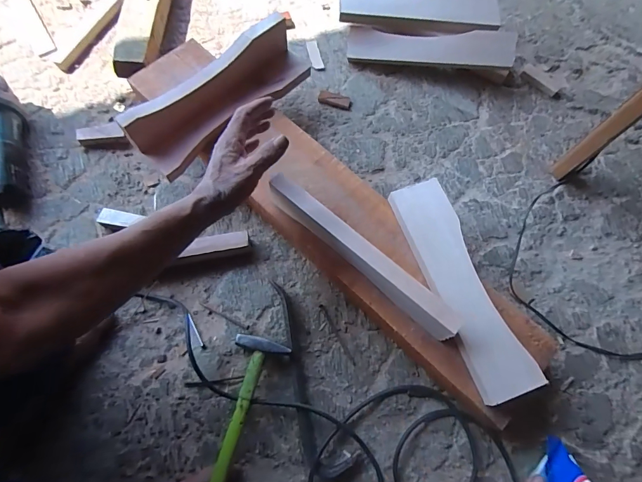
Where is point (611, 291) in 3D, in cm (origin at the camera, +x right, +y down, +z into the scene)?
(49.8, 8.7, 62.0)

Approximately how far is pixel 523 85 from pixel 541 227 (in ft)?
1.086

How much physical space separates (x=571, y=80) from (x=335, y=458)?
2.885ft

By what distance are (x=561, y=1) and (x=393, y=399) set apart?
3.241 ft

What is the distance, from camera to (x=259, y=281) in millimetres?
614

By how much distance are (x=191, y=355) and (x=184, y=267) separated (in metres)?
0.145

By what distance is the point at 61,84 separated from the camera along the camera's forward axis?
75.1cm

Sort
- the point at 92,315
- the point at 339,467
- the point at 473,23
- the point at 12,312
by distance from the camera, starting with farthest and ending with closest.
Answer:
the point at 473,23 → the point at 339,467 → the point at 92,315 → the point at 12,312

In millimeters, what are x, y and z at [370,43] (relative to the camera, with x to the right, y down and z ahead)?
(102, -409, 754)

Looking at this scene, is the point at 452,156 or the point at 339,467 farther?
the point at 452,156

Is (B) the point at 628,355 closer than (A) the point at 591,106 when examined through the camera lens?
Yes

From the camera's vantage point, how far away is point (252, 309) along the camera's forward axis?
59.5 cm

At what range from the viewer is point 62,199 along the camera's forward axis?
661 millimetres

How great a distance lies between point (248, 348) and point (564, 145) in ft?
2.350

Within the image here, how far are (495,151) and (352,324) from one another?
44.5 cm

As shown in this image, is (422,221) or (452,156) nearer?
(422,221)

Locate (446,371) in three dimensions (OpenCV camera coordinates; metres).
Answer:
(0.173, 0.180, 0.503)

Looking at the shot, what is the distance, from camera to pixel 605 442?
537 millimetres

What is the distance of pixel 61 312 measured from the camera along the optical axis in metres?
0.353

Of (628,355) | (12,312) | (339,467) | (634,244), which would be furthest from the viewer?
(634,244)

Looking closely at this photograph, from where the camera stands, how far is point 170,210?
0.421 meters

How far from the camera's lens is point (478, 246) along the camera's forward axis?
0.643 m

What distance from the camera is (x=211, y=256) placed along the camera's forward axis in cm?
62.8
